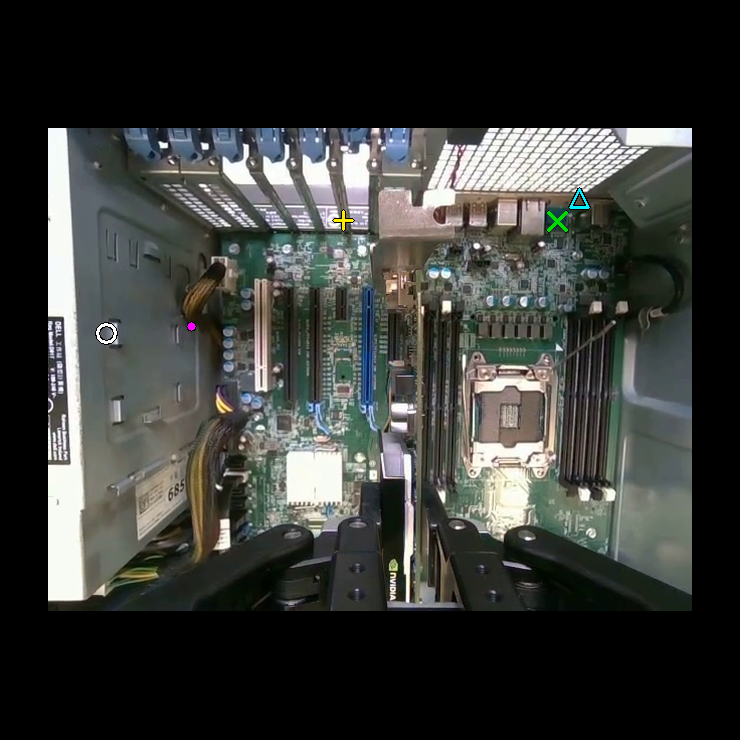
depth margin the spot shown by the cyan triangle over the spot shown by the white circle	9 cm
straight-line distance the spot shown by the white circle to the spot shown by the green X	31 cm
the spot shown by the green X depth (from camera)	30 cm
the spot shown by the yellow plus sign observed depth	28 cm
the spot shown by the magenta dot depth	28 cm
